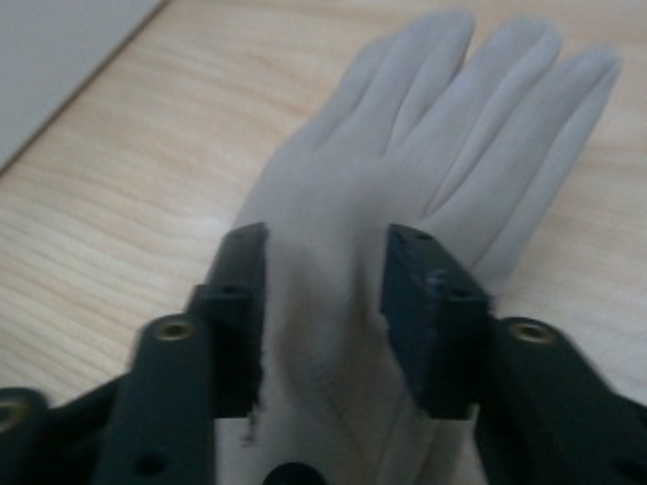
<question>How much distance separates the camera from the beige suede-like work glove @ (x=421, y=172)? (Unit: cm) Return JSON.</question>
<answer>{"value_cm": 10.7}</answer>
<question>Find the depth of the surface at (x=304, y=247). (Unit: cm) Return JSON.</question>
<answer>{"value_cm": 10.3}</answer>
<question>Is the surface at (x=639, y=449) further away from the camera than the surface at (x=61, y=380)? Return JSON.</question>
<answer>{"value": false}</answer>
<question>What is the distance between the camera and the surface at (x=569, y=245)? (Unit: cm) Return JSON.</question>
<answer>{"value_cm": 15.5}</answer>
